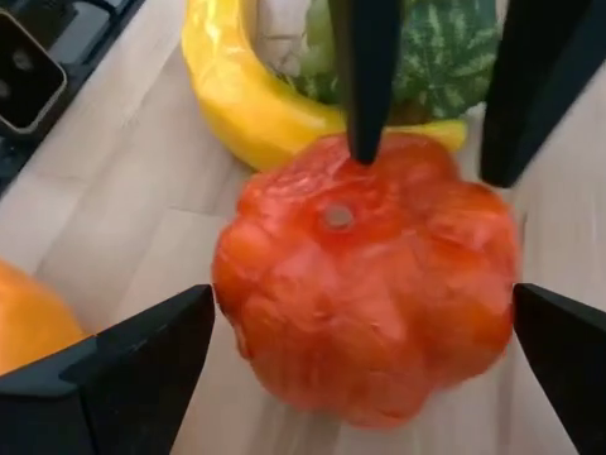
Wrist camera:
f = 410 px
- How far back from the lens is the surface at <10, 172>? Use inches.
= 8.2
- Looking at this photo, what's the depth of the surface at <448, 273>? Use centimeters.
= 8.2
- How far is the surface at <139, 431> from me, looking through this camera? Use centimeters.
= 7.4
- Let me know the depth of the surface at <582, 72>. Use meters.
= 0.077
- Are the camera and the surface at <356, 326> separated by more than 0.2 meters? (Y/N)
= N
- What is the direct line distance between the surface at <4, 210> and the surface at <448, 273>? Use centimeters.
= 20.6
